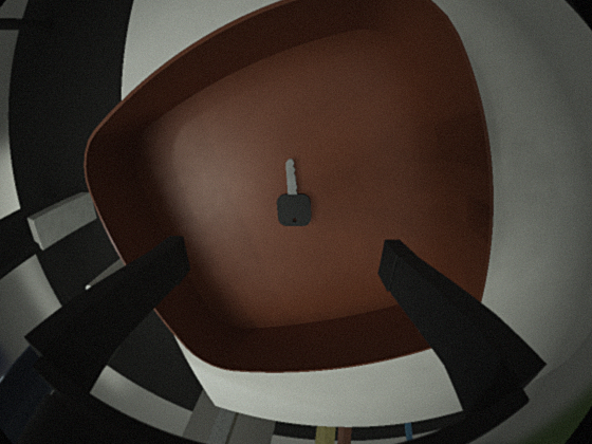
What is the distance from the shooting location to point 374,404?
0.333 meters

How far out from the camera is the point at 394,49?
12.1cm

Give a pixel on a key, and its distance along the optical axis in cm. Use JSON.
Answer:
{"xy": [293, 202], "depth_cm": 17.9}

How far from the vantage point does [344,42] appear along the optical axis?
12.6cm

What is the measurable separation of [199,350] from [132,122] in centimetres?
24.1

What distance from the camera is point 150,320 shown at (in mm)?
1512

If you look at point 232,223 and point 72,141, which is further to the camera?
point 72,141

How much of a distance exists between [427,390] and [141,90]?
59.7 centimetres

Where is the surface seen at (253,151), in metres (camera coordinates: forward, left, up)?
(0.169, 0.034, 0.056)

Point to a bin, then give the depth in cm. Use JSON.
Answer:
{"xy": [355, 156], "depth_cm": 16.1}

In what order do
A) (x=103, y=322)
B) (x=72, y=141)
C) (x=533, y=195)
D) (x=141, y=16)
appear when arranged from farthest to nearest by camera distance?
(x=72, y=141), (x=533, y=195), (x=141, y=16), (x=103, y=322)

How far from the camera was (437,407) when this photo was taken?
34.8 centimetres

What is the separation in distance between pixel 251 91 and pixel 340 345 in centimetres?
24.0

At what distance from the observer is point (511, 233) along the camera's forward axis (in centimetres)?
16.5

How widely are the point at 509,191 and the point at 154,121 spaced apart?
0.356m

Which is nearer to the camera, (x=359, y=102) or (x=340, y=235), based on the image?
(x=359, y=102)

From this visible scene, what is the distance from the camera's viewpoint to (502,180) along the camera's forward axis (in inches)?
5.79

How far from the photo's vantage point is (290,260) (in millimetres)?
205

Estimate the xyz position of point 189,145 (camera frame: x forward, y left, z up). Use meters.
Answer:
(0.173, 0.094, 0.068)
